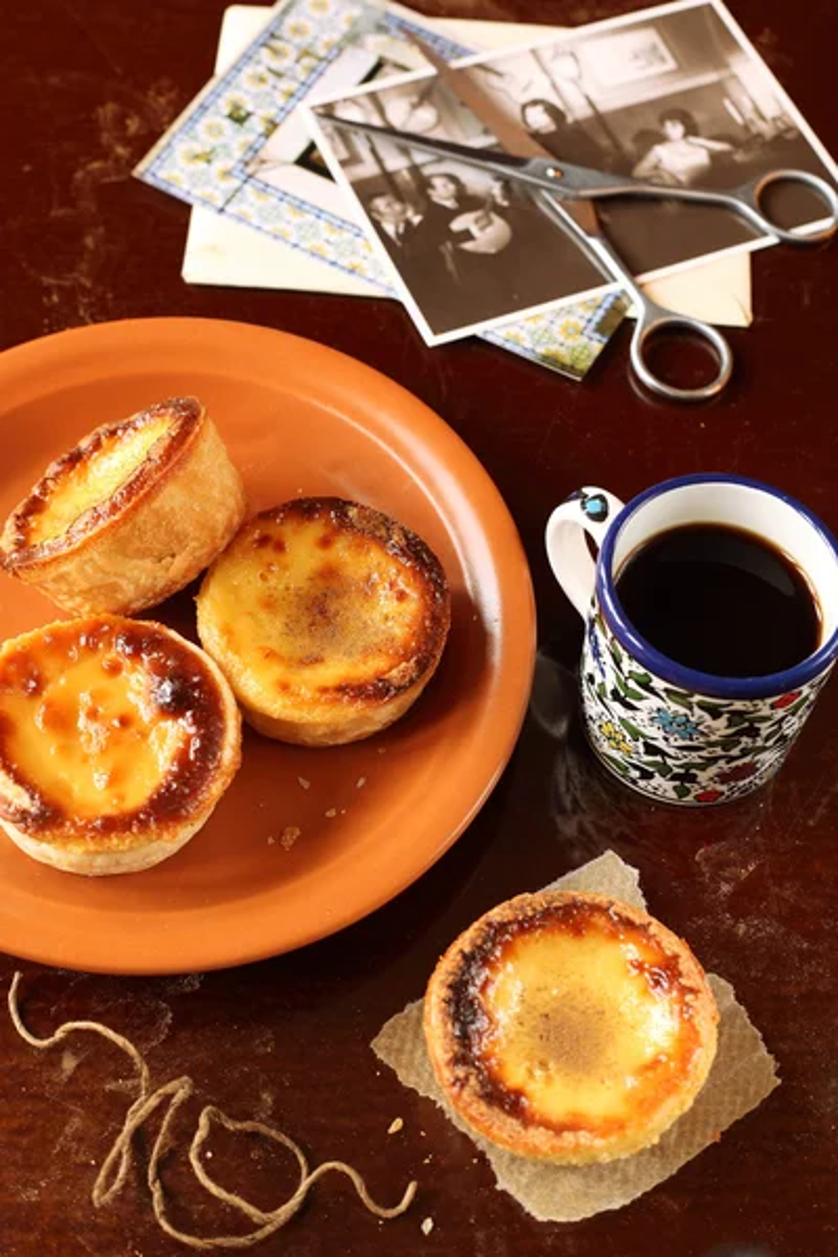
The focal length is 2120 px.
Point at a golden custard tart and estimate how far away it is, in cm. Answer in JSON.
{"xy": [570, 1027], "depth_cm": 51.6}
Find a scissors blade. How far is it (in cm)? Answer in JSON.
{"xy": [453, 149], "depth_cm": 70.1}
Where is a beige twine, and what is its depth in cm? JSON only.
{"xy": [164, 1144], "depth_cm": 52.8}
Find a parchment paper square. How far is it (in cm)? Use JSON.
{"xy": [629, 1174], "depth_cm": 52.6}
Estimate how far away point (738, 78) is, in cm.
73.8
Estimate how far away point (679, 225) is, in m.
0.70
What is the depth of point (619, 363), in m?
0.67
